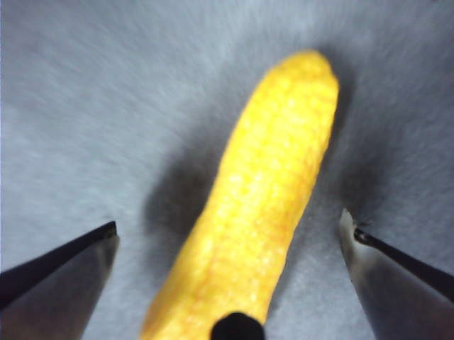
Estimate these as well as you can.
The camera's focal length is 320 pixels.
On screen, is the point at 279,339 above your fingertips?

No.

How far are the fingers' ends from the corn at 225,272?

Around 1.1 in.

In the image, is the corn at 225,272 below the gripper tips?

Yes.

